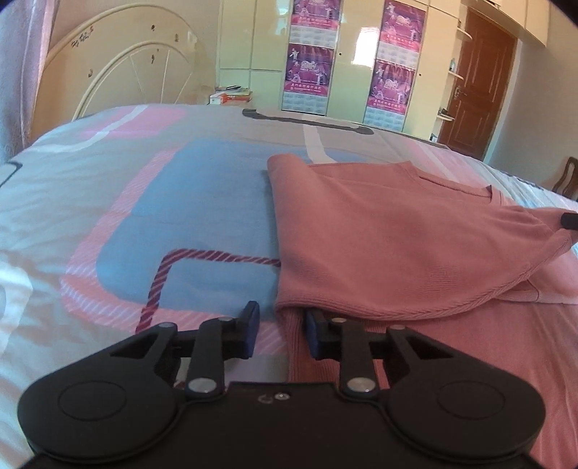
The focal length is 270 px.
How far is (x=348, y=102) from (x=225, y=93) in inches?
41.38

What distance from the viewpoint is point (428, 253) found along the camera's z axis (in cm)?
20.1

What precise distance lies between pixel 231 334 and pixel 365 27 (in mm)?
2473

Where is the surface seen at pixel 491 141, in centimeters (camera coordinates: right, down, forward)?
(267.3, -131.3, 251.2)

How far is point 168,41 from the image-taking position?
0.982 m

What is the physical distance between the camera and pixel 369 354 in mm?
78

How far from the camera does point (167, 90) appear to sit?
1.148 m

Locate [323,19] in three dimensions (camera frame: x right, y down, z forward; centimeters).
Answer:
(33.2, -181.8, 160.6)

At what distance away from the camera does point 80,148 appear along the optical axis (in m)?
0.298

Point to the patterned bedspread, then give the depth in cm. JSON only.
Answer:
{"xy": [180, 216], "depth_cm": 22.0}

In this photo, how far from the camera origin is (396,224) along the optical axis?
22.4 centimetres

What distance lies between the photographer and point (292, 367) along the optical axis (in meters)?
0.129

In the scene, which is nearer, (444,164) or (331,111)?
(444,164)

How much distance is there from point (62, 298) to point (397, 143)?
1.663ft

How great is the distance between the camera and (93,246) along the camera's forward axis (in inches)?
7.16

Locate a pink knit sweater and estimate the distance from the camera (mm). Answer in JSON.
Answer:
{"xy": [379, 235], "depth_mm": 210}

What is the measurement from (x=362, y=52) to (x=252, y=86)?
0.990 metres

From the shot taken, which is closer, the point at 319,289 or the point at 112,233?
the point at 319,289

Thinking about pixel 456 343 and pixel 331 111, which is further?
pixel 331 111
